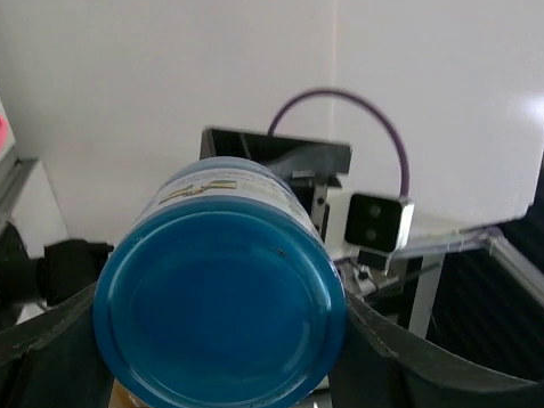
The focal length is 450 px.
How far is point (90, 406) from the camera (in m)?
0.11
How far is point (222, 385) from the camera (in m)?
0.12
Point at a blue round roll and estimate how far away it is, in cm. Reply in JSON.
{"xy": [221, 308], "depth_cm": 10.9}
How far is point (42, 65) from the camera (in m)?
0.72
